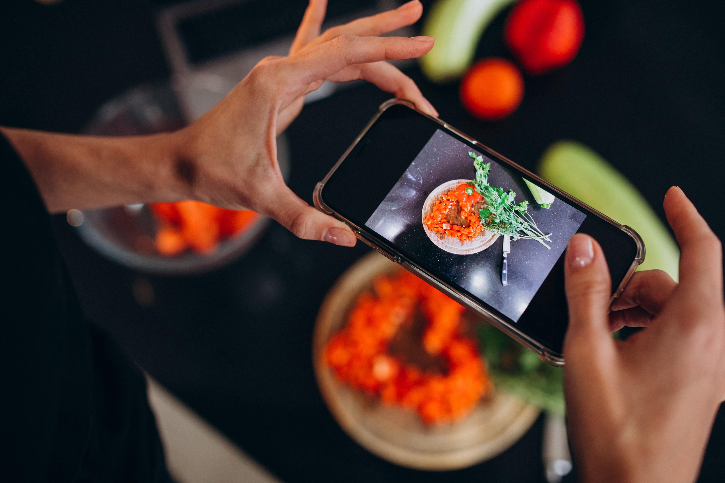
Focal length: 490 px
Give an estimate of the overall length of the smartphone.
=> 0.149m
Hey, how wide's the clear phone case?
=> 0.071m
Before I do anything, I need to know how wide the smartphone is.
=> 0.070m
